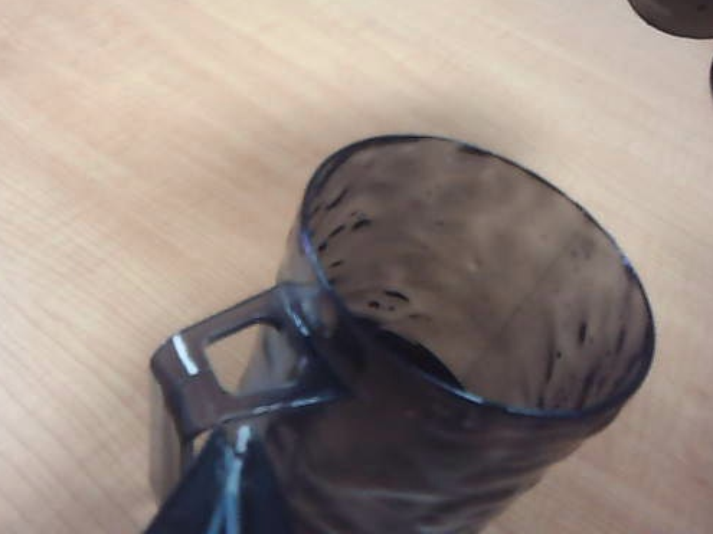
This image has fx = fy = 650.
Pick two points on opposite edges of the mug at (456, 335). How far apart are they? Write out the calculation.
True span ~ 9.3 cm
Edges: (178, 333), (653, 337)
Apparent span = sqrt((653 - 178)**2 + (337 - 333)**2) = 475 px
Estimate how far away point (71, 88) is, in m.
0.296
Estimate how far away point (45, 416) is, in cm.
18.5
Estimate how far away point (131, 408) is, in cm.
19.3
